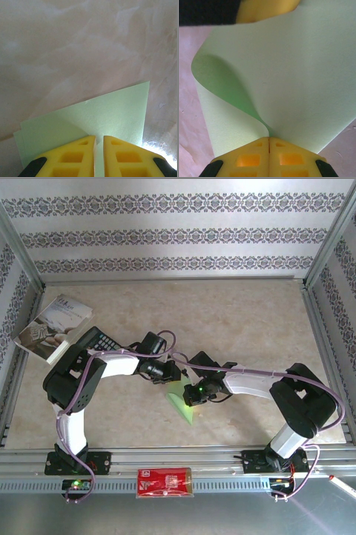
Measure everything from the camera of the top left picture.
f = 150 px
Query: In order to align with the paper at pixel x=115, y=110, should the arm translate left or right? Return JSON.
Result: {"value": "right"}
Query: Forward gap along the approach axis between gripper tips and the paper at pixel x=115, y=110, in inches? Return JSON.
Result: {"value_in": 0.6}
